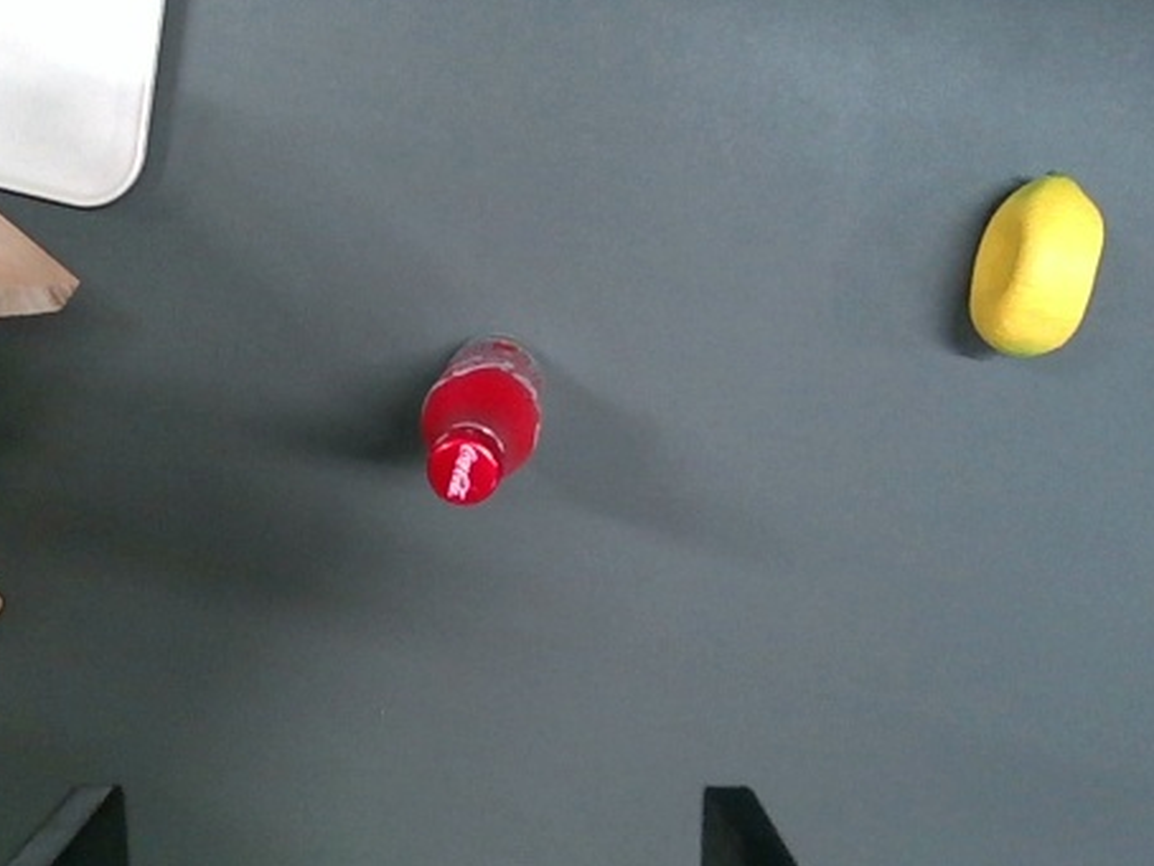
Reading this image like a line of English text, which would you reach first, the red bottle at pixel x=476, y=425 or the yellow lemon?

The red bottle.

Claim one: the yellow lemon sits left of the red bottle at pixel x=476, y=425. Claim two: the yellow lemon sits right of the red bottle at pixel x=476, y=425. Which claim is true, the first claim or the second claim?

The second claim.

